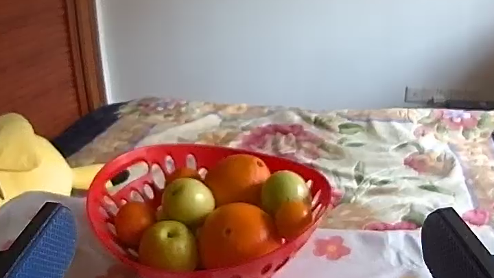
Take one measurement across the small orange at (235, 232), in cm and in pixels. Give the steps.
True size: about 6.8 cm
Endpoints: (198, 245), (271, 221)
Apparent size = sqrt((271 - 198)^2 + (245 - 221)^2) = 77 px
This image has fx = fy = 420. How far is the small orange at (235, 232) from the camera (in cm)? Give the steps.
Distance from the camera = focal length * true size / apparent size = 420 * 6.8 / 77 = 37.1 cm
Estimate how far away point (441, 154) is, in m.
1.144
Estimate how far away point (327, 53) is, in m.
2.167
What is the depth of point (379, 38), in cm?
207.7
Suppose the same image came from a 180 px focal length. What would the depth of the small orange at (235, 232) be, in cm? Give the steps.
Distance from the camera = focal length * true size / apparent size = 180 * 6.8 / 77 = 15.9 cm
